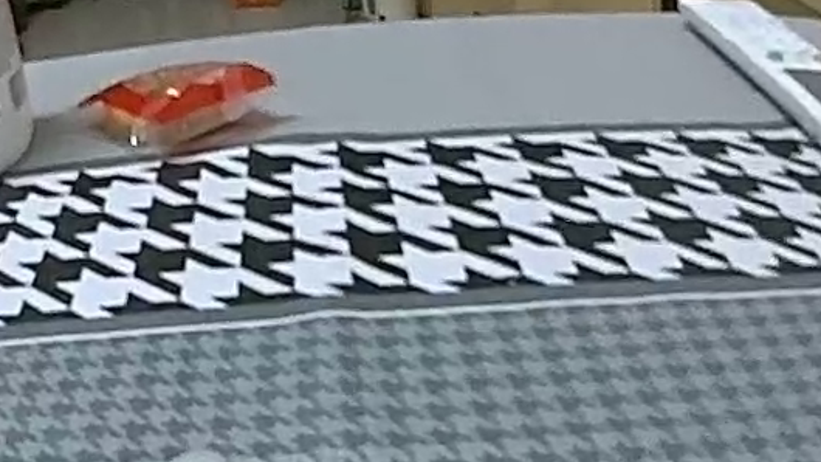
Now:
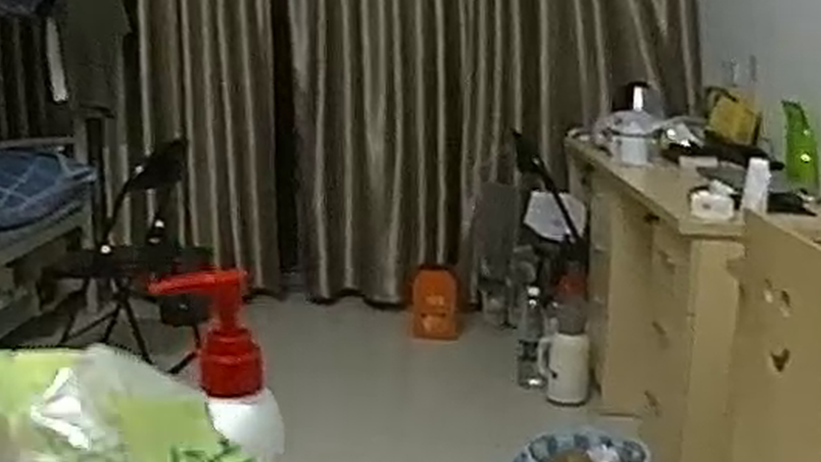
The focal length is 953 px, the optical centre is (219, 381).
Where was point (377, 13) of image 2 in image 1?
out of view
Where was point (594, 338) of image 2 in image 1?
out of view
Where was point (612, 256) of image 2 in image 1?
out of view
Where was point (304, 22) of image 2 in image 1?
out of view
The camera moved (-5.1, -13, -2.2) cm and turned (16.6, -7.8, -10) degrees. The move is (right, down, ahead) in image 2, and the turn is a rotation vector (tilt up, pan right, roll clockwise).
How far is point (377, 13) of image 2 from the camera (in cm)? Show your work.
In image 1: out of view, so can't triangulate
Estimated depth ≈ 355.7 cm
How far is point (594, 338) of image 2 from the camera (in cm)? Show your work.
In image 1: out of view, so can't triangulate
Estimated depth ≈ 272.6 cm
